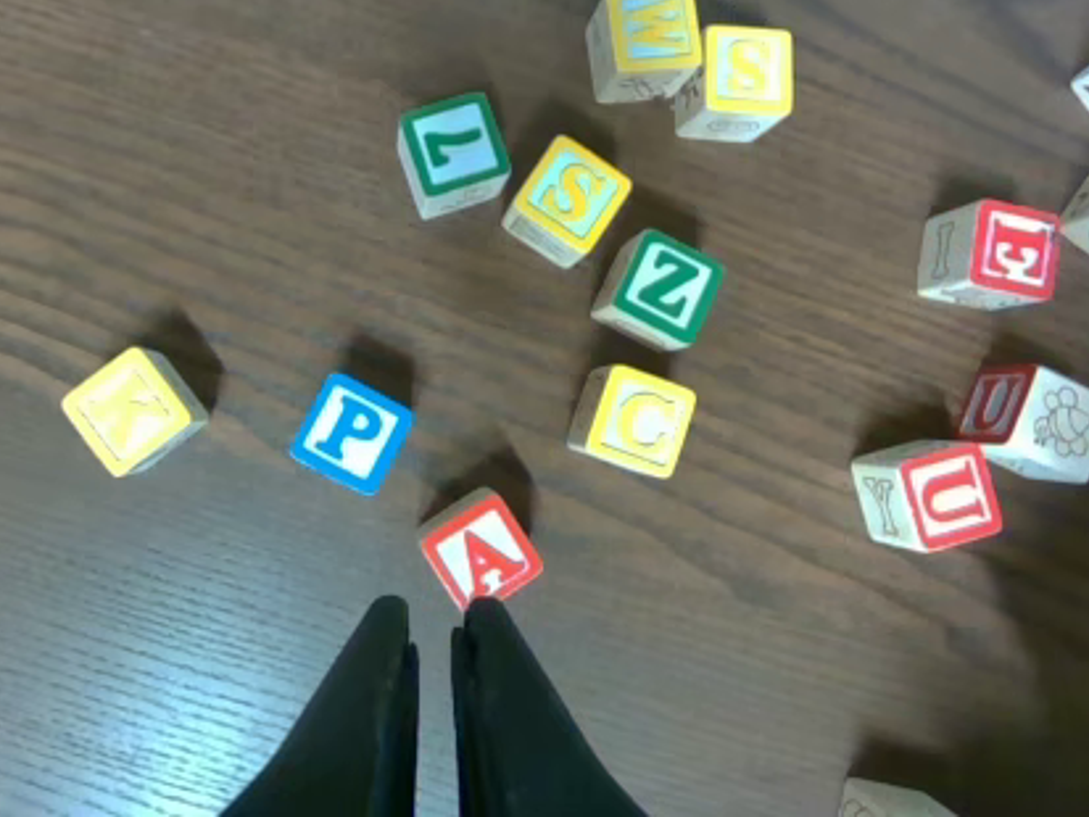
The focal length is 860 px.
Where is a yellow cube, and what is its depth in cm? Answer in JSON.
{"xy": [636, 409], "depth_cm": 27.6}
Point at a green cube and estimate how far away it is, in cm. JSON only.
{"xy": [660, 291], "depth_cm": 28.0}
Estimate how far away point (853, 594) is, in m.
0.31
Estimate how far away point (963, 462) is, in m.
0.28
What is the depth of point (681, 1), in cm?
28.8
